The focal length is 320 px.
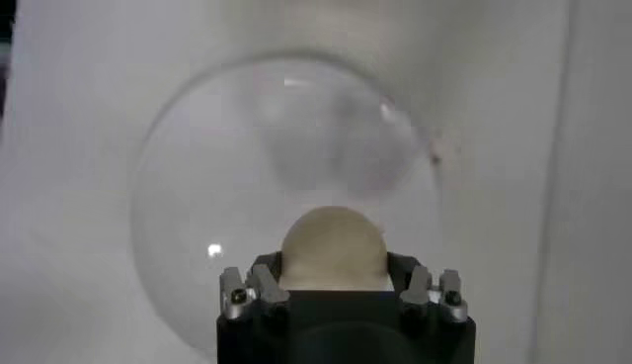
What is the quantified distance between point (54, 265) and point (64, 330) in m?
0.064

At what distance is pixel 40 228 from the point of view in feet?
1.007

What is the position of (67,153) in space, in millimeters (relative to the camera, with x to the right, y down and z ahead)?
(-242, -28, 308)

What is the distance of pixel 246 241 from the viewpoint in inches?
12.75

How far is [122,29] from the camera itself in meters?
0.310

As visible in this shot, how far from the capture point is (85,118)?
30.9cm

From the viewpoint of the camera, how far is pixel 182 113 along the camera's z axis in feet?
0.996

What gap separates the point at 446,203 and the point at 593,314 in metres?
0.210

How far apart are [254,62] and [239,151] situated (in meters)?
0.086

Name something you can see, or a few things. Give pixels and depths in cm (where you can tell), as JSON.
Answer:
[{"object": "bun", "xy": [334, 249]}, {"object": "plate", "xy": [197, 178], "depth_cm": 31.3}]

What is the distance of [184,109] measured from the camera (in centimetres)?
30.4

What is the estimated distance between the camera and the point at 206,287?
0.320m

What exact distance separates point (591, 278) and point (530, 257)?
6.9 centimetres

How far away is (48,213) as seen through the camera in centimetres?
30.7

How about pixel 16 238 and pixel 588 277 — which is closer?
pixel 16 238

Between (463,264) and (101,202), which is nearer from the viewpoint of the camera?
(101,202)

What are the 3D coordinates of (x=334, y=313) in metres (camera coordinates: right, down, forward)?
(0.007, 0.060, 0.149)
